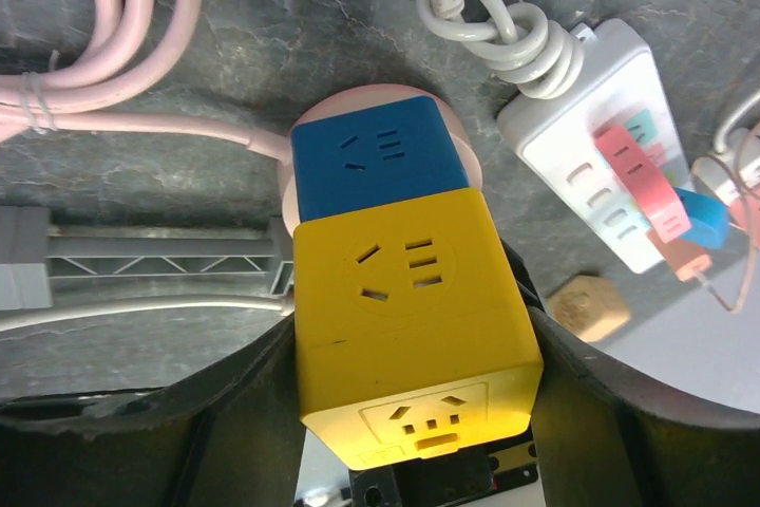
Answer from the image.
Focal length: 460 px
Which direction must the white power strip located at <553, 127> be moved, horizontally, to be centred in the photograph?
Left
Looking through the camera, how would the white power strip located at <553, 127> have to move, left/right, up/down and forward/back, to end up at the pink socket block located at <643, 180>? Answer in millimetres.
Right by 42 mm, then down by 28 mm, then back by 8 mm
